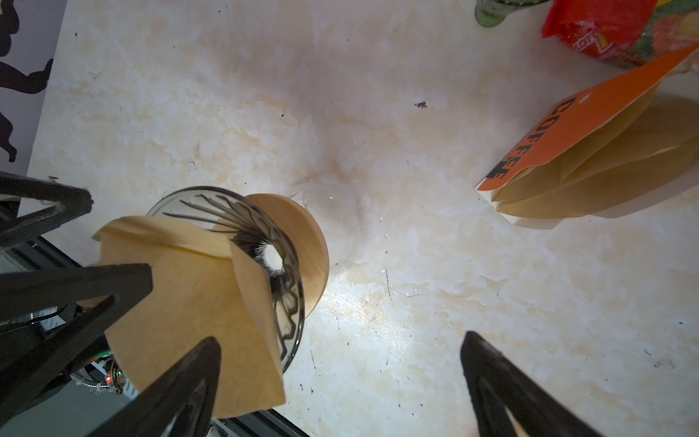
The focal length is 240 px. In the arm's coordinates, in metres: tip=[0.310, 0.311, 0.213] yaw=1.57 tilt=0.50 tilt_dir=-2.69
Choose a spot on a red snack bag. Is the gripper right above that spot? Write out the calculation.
Red snack bag: at (612, 26)
Spot straight below the gripper: (376, 249)
Offset right in the picture ≈ 0.191 m
Offset up in the picture ≈ 0.182 m
Picture right, in the arm's axes = (cos(yaw), sin(yaw)) = (cos(1.57), sin(1.57)) = (0.001, 1.000)
Picture up, in the arm's axes = (-sin(yaw), cos(yaw)) = (-1.000, 0.001)
Move = offset right · picture right + offset up · picture up = 0.191 · (0.001, 1.000) + 0.182 · (-1.000, 0.001) = (-0.182, 0.191) m
New position = tip + move = (0.310, 0.311) + (-0.182, 0.191) = (0.128, 0.502) m
Length of the move = √((-0.182)² + 0.191²) = 0.264 m
Lined up (within 0.02 m)? 0.264 ≥ 0.02, so no
